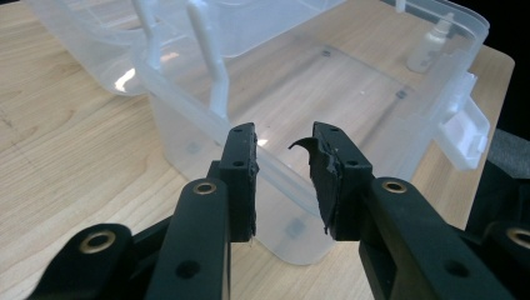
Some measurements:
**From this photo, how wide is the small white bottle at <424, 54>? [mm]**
29

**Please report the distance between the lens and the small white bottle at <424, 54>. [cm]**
38.6

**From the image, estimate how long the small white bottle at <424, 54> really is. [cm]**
8.8

